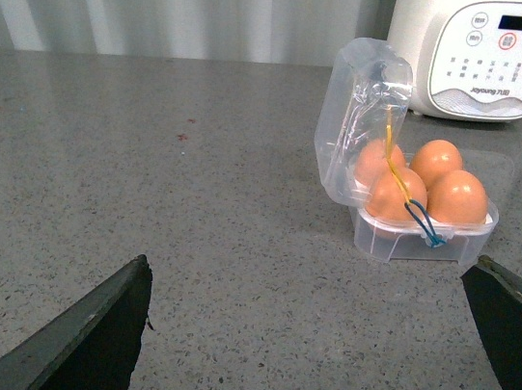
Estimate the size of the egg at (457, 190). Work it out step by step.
Actual size ~ 3.8 cm
Edge pixels: (457, 170), (457, 223)
Size in pixels = 223 - 170 = 53 px
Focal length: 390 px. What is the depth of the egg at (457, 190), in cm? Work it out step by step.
Depth = focal length * actual size / size in pixels = 390 * 3.8 / 53 = 28.0 cm
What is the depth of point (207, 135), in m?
0.45
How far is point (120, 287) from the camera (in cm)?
8.4
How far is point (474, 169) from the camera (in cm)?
41.3
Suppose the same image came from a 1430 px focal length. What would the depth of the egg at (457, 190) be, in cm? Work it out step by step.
Depth = focal length * actual size / size in pixels = 1430 * 3.8 / 53 = 102.5 cm
